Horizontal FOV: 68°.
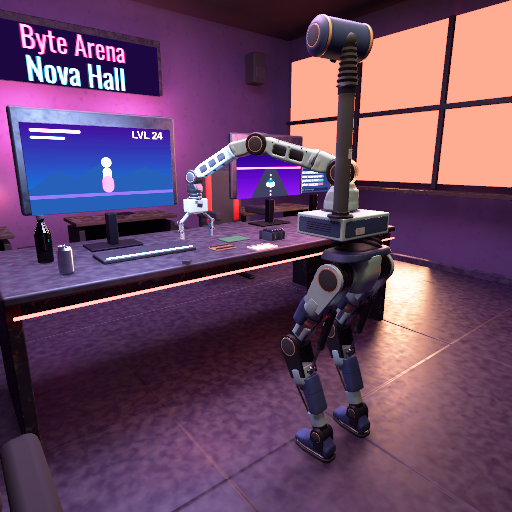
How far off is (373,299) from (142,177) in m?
1.389

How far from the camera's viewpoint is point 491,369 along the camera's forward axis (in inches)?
88.69

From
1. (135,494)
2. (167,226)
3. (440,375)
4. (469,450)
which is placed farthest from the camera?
(167,226)

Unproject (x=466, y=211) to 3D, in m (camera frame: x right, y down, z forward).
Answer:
(2.349, -0.497, 4.254)

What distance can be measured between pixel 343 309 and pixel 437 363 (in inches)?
41.51

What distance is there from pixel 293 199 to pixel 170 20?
3.082 meters

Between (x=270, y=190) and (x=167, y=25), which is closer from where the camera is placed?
(x=270, y=190)

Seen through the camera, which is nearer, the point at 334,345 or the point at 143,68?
the point at 334,345

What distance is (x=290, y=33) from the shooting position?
556.3 centimetres

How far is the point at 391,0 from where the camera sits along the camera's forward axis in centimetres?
441.9

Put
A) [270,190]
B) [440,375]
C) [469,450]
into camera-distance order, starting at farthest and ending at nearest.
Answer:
[270,190] → [440,375] → [469,450]

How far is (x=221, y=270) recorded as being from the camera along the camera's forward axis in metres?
2.813

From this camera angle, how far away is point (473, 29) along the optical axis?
12.121 ft

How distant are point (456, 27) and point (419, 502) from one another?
424.1 cm

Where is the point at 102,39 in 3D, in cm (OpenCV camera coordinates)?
(-168.9, -238.2, 419.3)

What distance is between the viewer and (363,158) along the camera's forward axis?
4884 mm

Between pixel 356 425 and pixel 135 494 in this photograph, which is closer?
pixel 135 494

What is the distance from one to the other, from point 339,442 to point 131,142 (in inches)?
70.98

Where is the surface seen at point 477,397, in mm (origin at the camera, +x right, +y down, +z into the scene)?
(1154, 738, 1986)

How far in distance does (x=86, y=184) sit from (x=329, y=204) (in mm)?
1264

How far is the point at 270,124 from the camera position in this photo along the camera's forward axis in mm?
6013

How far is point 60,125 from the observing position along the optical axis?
1826mm

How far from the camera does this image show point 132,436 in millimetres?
1706
